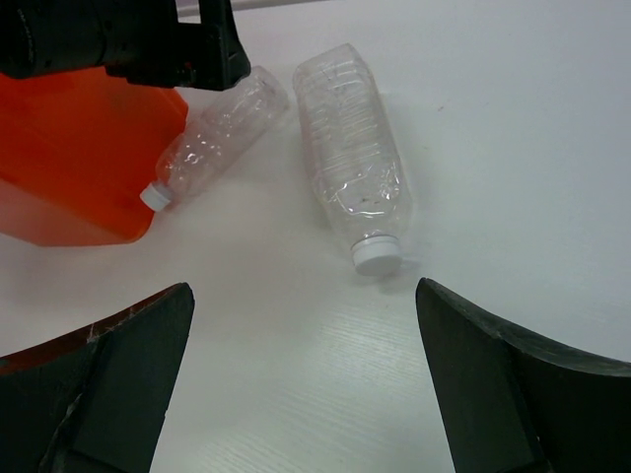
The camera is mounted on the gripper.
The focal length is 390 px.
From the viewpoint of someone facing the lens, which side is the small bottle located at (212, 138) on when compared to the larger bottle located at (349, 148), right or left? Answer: Right.
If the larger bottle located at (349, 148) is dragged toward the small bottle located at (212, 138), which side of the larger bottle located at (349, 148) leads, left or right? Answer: Left.
